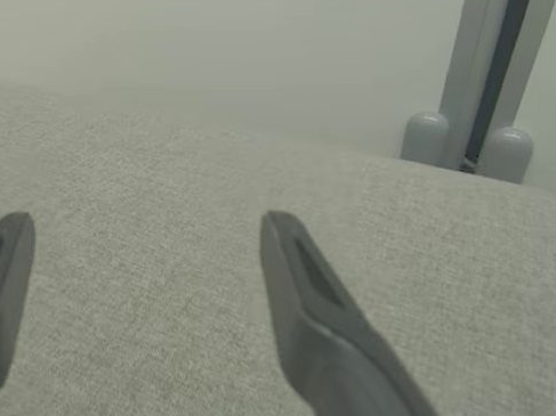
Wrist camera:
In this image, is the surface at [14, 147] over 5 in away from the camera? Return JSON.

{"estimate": true}

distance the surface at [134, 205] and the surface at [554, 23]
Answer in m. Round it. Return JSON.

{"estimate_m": 0.43}

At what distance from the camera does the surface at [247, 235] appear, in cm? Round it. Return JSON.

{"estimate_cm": 24}

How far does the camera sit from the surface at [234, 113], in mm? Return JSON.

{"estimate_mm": 681}

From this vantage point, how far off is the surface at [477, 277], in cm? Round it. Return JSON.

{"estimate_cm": 23}

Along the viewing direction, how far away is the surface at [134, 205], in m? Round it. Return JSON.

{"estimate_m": 0.25}

